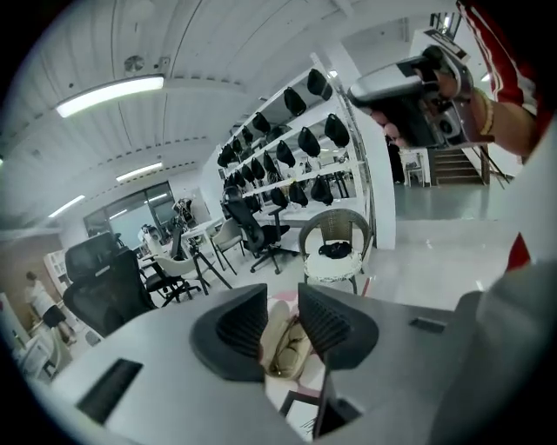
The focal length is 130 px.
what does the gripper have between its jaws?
there's an open, pale case with glasses in it between or just beyond the jaws, though it's unclear if they're touching it.
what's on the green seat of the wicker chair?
the seat is white, with something black on it
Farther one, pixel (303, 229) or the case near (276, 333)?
pixel (303, 229)
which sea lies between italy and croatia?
the adriatic sea lies between italy and croatia.
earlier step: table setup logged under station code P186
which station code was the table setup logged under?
P186
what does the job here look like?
probably handling a glasses case on a table
